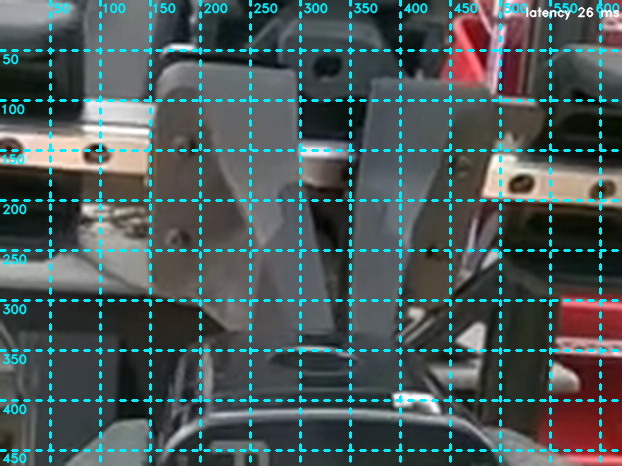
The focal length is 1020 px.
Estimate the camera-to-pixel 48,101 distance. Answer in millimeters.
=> 234 millimeters
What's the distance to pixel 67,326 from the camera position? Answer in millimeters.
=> 934 millimeters
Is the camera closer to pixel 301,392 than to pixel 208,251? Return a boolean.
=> True
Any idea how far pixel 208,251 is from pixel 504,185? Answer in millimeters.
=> 73 millimeters
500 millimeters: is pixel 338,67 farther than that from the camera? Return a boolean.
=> False
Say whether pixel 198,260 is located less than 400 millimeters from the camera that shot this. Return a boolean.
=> True
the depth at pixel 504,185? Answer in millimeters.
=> 247 millimeters
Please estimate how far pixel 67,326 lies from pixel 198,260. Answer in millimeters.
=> 738 millimeters
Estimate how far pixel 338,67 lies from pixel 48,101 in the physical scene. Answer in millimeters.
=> 68 millimeters
